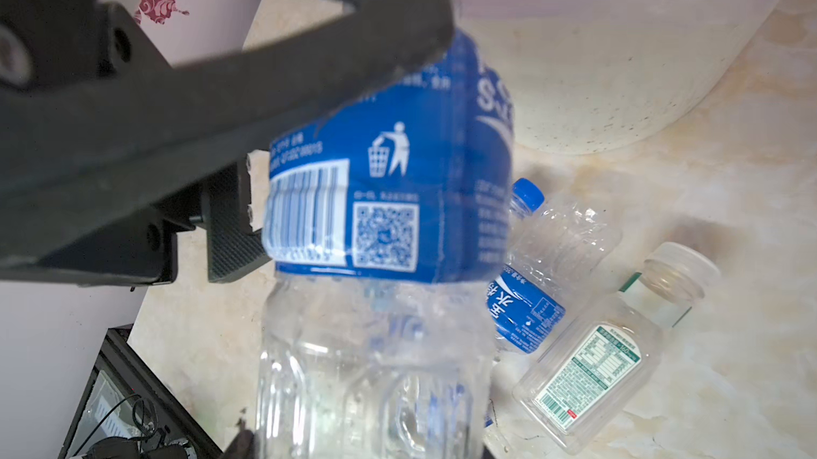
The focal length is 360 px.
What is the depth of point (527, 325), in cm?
28.5
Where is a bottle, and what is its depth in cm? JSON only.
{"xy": [596, 364], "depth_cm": 25.6}
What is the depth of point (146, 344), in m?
0.62
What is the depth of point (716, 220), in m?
0.28
